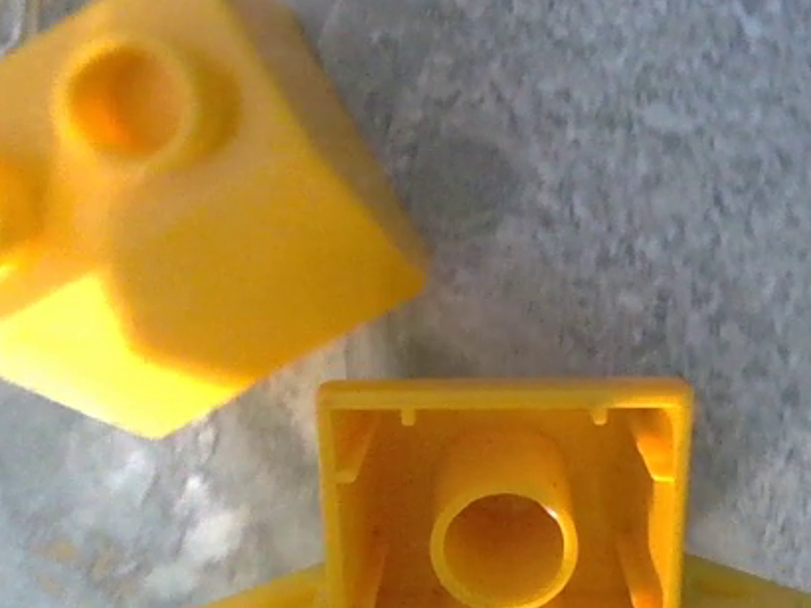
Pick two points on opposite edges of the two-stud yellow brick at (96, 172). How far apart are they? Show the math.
Actual size ≈ 3.3 cm
Opposite edges: (25, 47), (227, 398)
Size in pixels = √((227 - 25)² + (398 - 47)²) = 405 px
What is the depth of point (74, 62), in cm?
5.1
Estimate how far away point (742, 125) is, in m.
0.084
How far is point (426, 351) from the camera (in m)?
0.089
